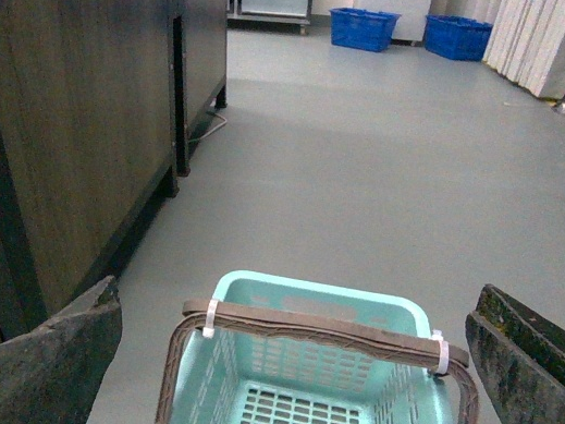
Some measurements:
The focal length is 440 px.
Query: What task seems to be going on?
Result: The gripper seems to be carrying or reaching for a basket by its handles.
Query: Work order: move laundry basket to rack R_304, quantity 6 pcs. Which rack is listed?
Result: The rack listed is R_304.
Query: How much deeper does the basket seen at (x=347, y=301) sit in the image than point (x=15, y=7)?
Result: About 15.3 centimeters.
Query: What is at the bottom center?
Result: A pale mint-green basket
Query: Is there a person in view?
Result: No, there is no person in view.
